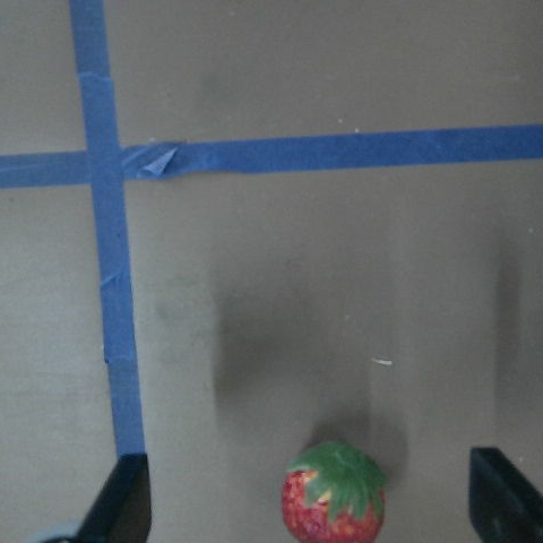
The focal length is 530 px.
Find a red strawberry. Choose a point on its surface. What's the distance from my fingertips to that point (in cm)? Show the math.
Where the fingertips would meet: pixel (306, 462), depth ≈ 16.0 cm
Red strawberry: pixel (334, 502), depth ≈ 13.5 cm
Forward = object depth - fingertip depth = 13.5 - 16.0 = -2.5 cm
Right of the fingertips ≈ 0.5 cm
Down from the fingertips ≈ 0.1 cm
Total distance = √(forward² + right² + down²) = √((-2.5)² + 0.5² + 0.1²) = 2.6 cm
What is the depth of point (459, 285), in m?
0.15
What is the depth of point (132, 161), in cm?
15.2
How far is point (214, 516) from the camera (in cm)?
17.1
